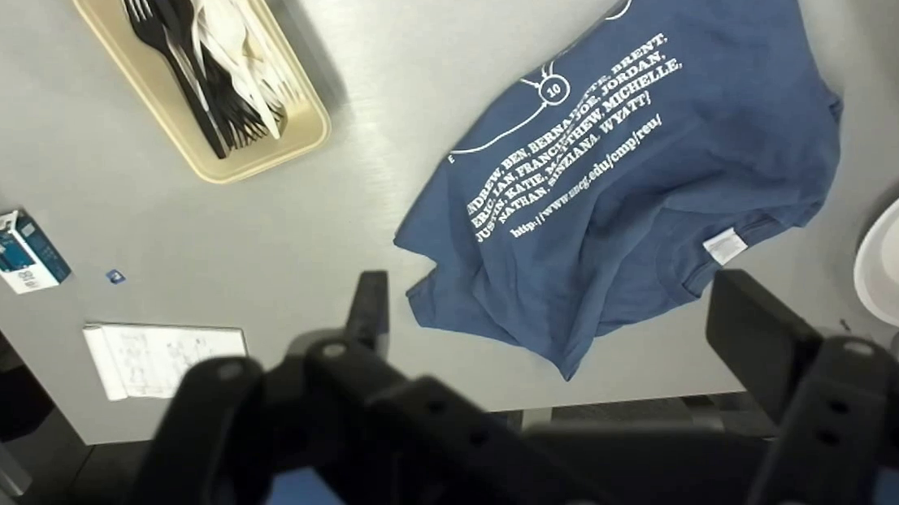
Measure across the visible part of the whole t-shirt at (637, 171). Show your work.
True size ≈ 47.6 cm
Edges: (451, 330), (804, 30)
Size in the image = √((804 − 451)² + (330 − 30)²) = 463 px
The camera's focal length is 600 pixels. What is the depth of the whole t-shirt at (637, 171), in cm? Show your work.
Depth = focal length × true size / size in the image = 600 × 47.6 / 463 = 61.7 cm
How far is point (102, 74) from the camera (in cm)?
59.1
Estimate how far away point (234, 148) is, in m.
0.604
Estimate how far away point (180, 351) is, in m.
0.787
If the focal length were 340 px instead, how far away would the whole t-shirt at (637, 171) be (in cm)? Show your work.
Depth = focal length × true size / size in the image = 340 × 47.6 / 463 = 35.0 cm
